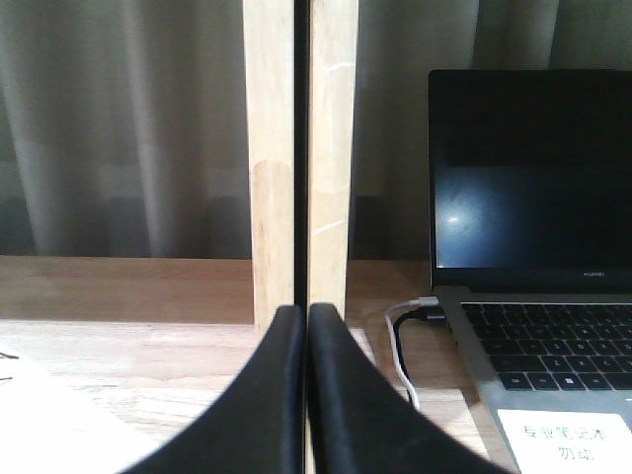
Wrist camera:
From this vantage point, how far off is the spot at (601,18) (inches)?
I'd say 20.6 inches.
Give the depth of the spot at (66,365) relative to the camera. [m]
Roughly 0.377 metres from the viewpoint.
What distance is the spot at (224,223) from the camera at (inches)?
I'd say 23.9 inches.
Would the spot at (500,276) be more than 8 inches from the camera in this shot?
Yep
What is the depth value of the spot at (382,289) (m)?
0.490 metres.
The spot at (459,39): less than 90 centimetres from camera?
Yep
